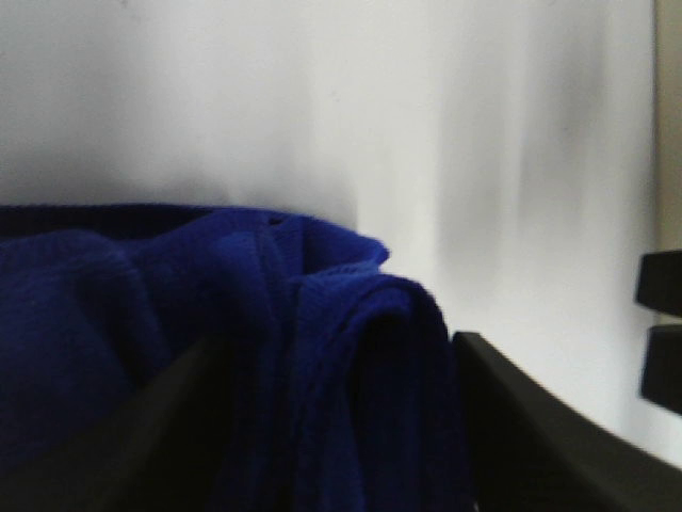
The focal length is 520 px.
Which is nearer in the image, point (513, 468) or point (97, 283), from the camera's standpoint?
point (513, 468)

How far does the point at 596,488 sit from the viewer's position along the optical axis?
0.06 meters

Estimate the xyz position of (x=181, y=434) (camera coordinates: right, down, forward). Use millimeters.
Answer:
(-26, 33, 87)

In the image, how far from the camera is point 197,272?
125mm

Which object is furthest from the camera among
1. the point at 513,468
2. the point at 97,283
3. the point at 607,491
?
the point at 97,283

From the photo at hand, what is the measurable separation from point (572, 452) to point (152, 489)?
0.06 meters

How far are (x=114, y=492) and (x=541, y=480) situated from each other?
0.185ft

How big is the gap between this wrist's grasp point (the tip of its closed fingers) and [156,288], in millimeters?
46

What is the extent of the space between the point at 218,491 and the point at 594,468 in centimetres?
8.1

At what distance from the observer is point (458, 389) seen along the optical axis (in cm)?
11.3

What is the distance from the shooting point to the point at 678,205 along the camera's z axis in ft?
1.17

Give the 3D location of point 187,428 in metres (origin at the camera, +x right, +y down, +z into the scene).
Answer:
(-0.026, 0.033, 0.089)

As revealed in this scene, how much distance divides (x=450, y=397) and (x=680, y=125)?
32.6 centimetres

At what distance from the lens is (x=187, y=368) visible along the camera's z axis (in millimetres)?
98

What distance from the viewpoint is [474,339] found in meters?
0.11

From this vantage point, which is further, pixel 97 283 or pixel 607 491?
pixel 97 283

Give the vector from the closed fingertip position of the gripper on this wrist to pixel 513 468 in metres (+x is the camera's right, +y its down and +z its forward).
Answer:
(0.028, 0.006, -0.035)

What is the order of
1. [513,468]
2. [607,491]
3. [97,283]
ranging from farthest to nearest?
1. [97,283]
2. [513,468]
3. [607,491]

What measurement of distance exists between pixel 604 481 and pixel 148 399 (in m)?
0.07

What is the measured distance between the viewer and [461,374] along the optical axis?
0.361ft

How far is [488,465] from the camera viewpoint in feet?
0.32

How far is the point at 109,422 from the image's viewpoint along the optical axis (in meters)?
0.08

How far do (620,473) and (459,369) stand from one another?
4.5 centimetres

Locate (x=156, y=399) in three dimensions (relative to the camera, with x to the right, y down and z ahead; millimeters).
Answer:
(-30, 27, 87)

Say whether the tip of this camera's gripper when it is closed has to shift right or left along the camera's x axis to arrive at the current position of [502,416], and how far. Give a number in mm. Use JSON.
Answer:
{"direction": "right", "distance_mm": 28}
